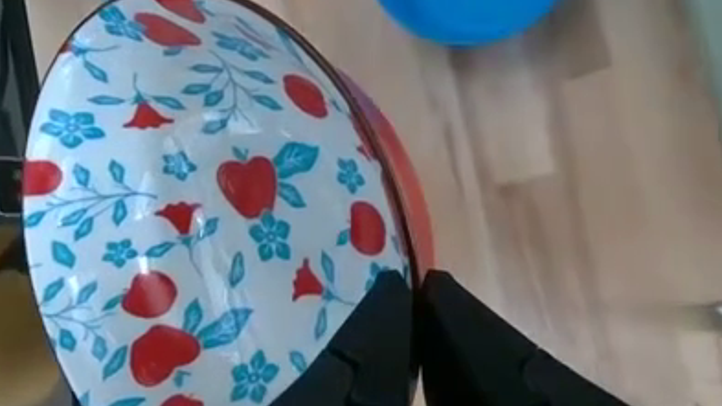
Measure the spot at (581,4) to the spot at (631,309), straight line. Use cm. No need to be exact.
About 17 cm.
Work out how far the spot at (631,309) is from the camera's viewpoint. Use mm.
About 332 mm.
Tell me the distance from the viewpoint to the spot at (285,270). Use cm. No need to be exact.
About 15 cm.
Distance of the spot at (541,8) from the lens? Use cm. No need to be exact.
About 34 cm.
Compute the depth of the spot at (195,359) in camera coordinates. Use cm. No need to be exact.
About 16 cm.
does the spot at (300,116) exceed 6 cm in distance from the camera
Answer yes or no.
Yes.
